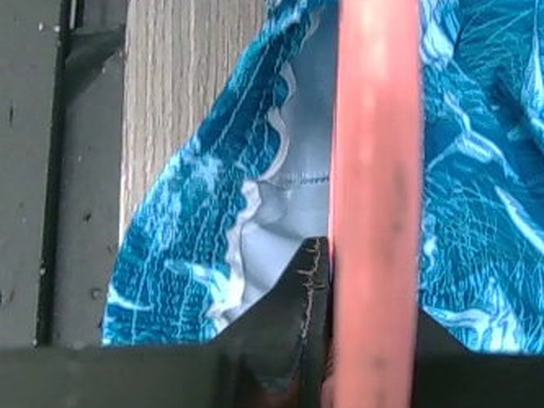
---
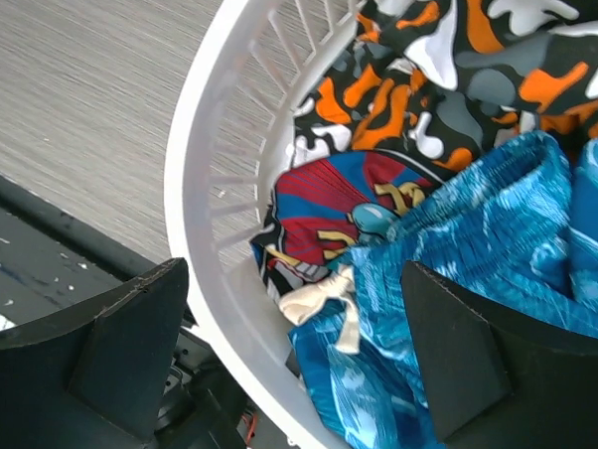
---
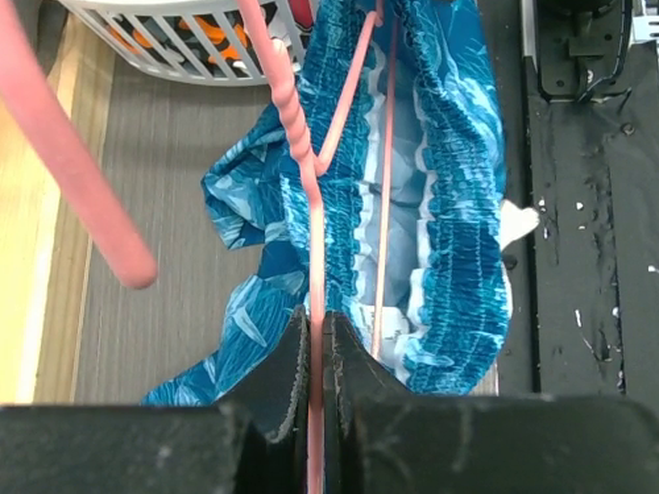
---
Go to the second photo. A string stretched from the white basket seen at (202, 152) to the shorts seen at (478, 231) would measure 173 mm.
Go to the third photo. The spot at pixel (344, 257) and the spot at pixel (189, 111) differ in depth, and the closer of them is the spot at pixel (344, 257).
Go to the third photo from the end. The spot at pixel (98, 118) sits 312 mm from the camera.
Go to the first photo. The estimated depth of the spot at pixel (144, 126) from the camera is 299 mm.
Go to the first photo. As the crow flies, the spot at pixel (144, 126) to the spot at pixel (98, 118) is 27 mm.
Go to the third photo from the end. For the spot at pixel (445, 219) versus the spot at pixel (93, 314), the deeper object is the spot at pixel (93, 314).
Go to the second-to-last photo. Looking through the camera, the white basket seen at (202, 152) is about 232 mm away.
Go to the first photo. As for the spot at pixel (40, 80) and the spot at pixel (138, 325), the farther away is the spot at pixel (40, 80).
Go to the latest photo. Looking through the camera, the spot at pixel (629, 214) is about 399 mm away.
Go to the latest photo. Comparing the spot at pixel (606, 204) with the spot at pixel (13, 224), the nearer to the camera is the spot at pixel (606, 204).
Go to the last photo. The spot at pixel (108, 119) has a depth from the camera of 493 mm.
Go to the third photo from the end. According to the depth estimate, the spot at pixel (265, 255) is 273 mm from the camera.
